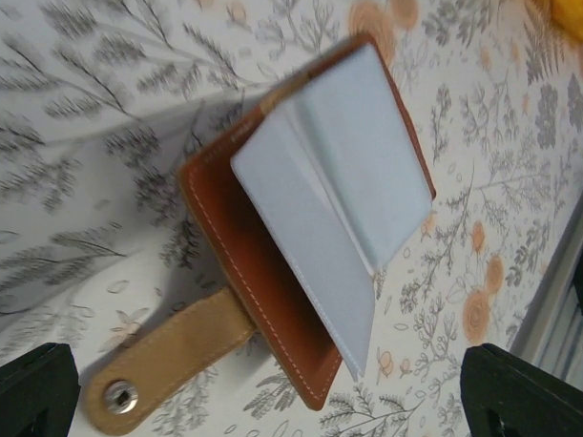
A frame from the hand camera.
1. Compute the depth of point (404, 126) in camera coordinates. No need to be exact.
Close to 22 centimeters.
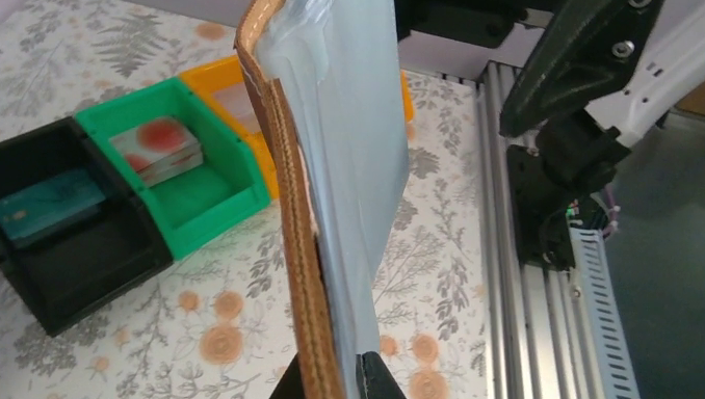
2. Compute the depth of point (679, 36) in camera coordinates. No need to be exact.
Close to 44 centimeters.
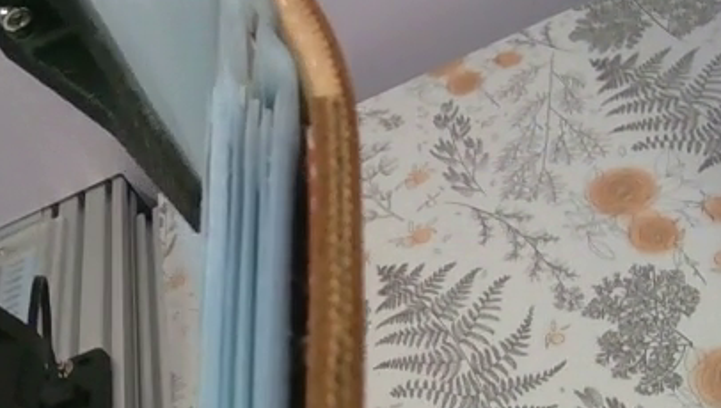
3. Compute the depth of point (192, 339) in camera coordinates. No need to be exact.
Close to 54 centimeters.
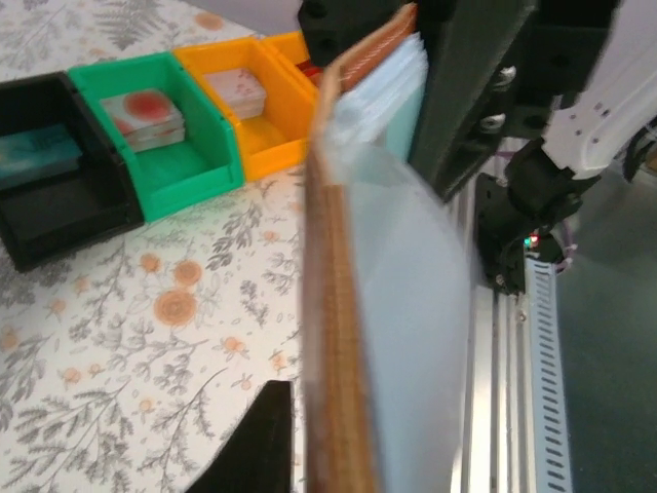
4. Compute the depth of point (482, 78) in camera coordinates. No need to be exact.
Close to 12 centimeters.
